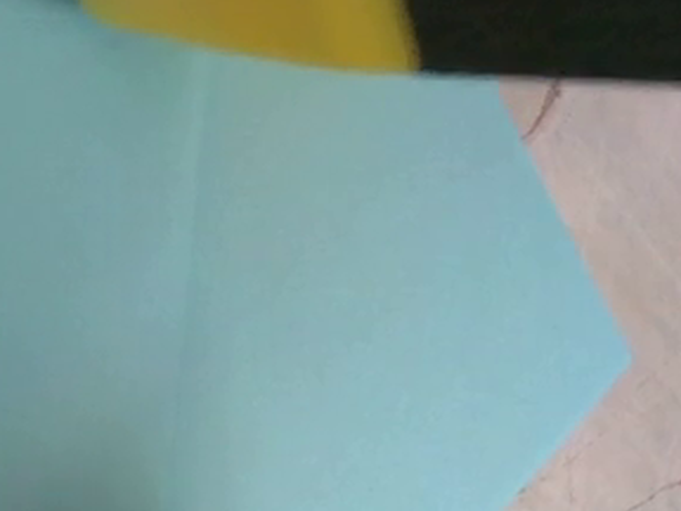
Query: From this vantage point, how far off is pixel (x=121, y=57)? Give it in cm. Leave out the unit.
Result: 8.9
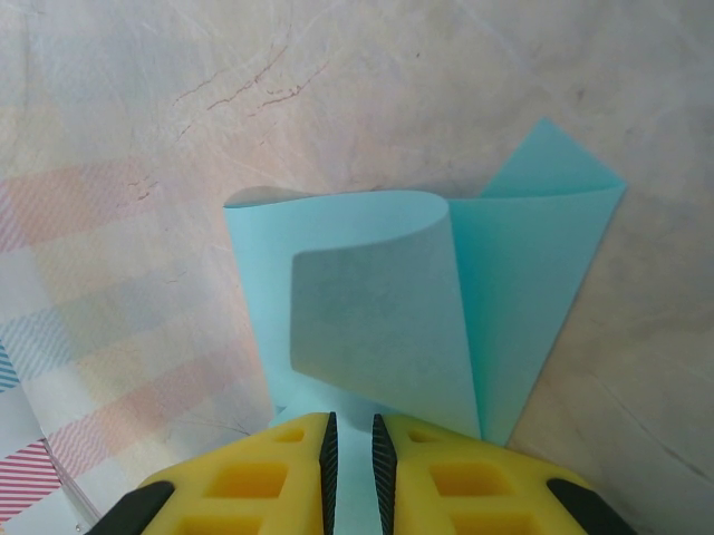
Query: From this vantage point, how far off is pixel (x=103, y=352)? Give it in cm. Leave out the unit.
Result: 22.2
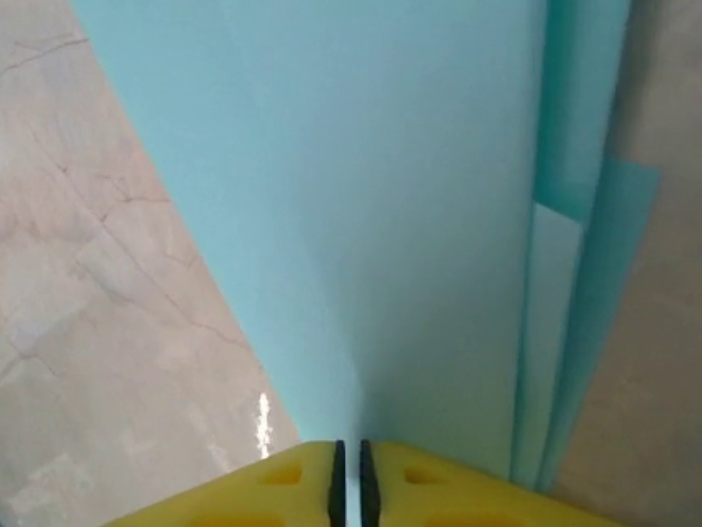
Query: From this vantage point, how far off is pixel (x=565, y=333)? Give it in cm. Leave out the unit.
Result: 6.5
